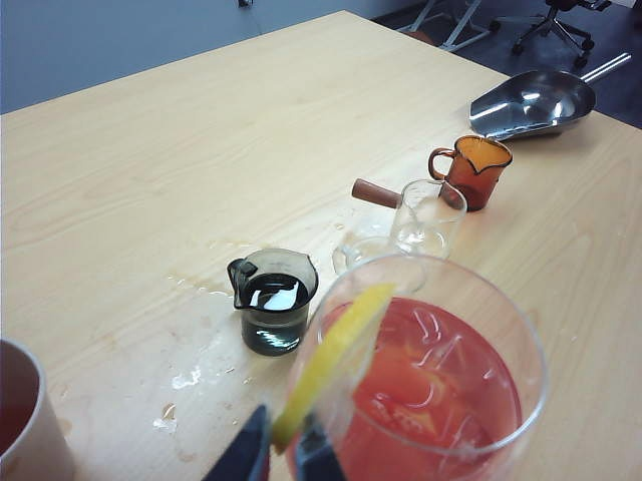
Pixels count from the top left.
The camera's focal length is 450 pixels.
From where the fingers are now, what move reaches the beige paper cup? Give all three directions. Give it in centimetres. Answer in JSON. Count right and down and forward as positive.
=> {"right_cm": -12.9, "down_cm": 10.9, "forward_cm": 7.2}
